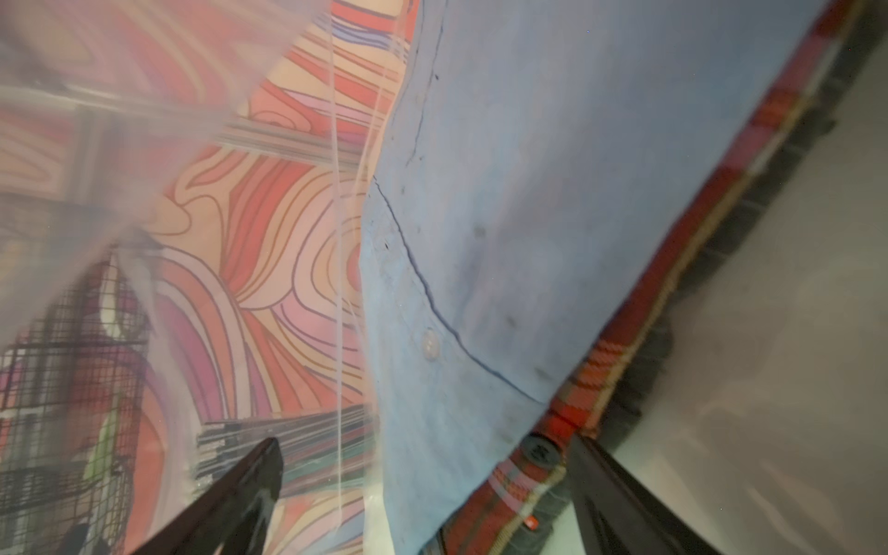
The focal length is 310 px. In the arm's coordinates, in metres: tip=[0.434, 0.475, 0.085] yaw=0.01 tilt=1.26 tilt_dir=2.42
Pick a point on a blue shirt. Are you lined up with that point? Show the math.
Blue shirt: pixel (553, 192)
Where the gripper would land if lowered vertically: (505, 445)
Gap right in the image ≈ 0.036 m
Gap up in the image ≈ 0.070 m
Image right, in the arm's axes = (cos(yaw), sin(yaw)) = (cos(0.01), sin(0.01)) = (1.000, 0.010)
Image up, in the arm's axes = (-sin(yaw), cos(yaw)) = (-0.010, 1.000)
Move = gap right * image right + gap up * image up = 0.036 * (1.000, 0.010) + 0.070 * (-0.010, 1.000) = (0.035, 0.070) m
New position = tip + move = (0.434, 0.475) + (0.035, 0.070) = (0.469, 0.545) m
Length of the move = sqrt(0.035^2 + 0.070^2) = 0.078 m
Lined up (within 0.02 m)? 0.078 >= 0.02, so no
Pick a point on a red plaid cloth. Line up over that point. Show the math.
Red plaid cloth: pixel (567, 413)
Where the gripper would land if lowered vertically: (505, 445)
Gap right in the image ≈ 0.019 m
Gap up in the image ≈ 0.012 m
Image right, in the arm's axes = (cos(yaw), sin(yaw)) = (cos(0.01), sin(0.01)) = (1.000, 0.010)
Image up, in the arm's axes = (-sin(yaw), cos(yaw)) = (-0.010, 1.000)
Move = gap right * image right + gap up * image up = 0.019 * (1.000, 0.010) + 0.012 * (-0.010, 1.000) = (0.019, 0.012) m
New position = tip + move = (0.434, 0.475) + (0.019, 0.012) = (0.453, 0.487) m
Length of the move = sqrt(0.019^2 + 0.012^2) = 0.022 m
Lined up already (within 0.02 m)? 0.022 >= 0.02, so no
